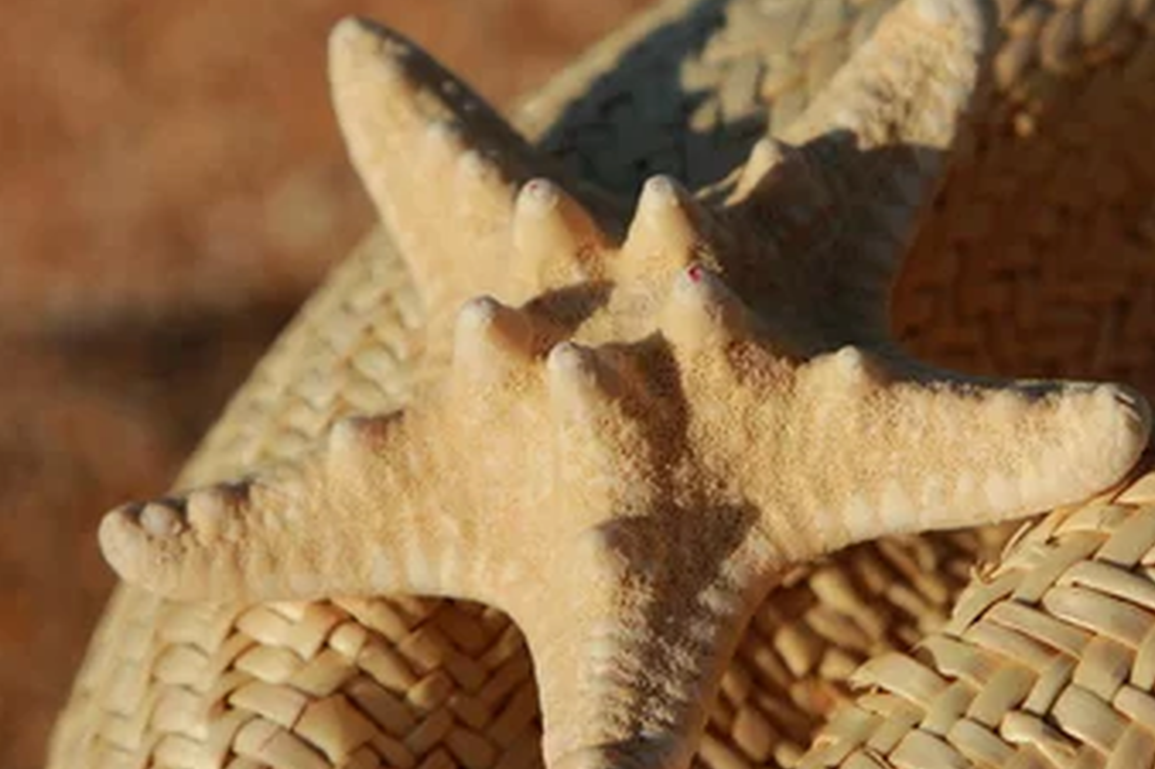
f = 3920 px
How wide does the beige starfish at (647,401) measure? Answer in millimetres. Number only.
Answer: 90
